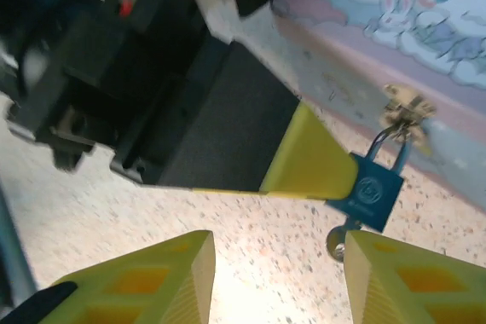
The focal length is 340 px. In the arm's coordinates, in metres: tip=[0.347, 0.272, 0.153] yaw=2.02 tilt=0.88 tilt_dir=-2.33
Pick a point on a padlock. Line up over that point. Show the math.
Padlock: at (368, 206)
Going straight down, the gripper lands at: (366, 244)
Gap right in the image ~ 0.019 m
Gap up in the image ~ 0.013 m
Image right, in the arm's axes = (cos(yaw), sin(yaw)) = (cos(2.02), sin(2.02)) = (-0.434, 0.901)
Image up, in the arm's axes = (-sin(yaw), cos(yaw)) = (-0.901, -0.434)
Move = gap right * image right + gap up * image up = 0.019 * (-0.434, 0.901) + 0.013 * (-0.901, -0.434) = (-0.020, 0.011) m
New position = tip + move = (0.347, 0.272) + (-0.020, 0.011) = (0.327, 0.283) m
Length of the move = sqrt((-0.020)**2 + 0.011**2) = 0.023 m
Lined up to begin with (within 0.02 m)? 0.023 >= 0.02, so no
